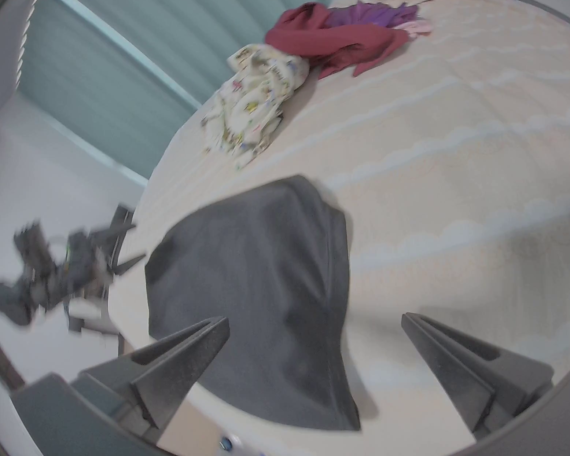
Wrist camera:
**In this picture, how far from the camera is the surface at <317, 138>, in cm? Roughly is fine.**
22 centimetres.

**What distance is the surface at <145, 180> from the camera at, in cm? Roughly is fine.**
237 centimetres.

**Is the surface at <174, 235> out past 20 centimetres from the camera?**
Yes.

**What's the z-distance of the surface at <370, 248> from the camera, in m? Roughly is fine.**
0.13 metres.

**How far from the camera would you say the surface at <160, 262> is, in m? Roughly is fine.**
0.29 metres.

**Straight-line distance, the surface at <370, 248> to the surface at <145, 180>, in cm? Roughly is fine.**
313 centimetres.

